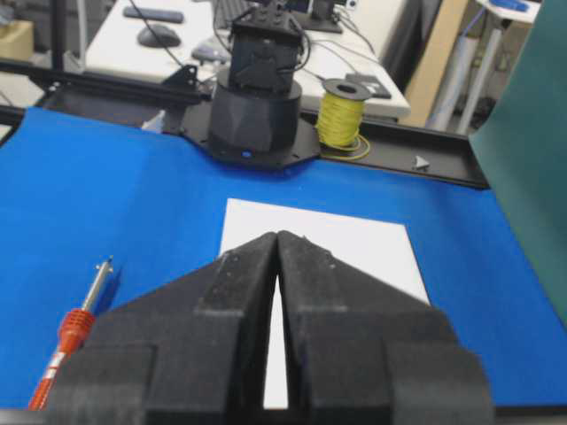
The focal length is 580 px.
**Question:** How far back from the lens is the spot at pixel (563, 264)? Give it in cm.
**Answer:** around 52.5 centimeters

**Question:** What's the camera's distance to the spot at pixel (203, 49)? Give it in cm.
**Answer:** around 105.9 centimeters

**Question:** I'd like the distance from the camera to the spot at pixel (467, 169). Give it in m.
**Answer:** around 0.769 meters

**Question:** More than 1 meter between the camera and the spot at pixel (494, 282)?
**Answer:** no

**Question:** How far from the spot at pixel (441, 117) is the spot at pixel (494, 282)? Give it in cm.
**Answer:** around 176.5 centimeters

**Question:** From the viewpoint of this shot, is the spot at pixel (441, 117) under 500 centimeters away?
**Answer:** yes

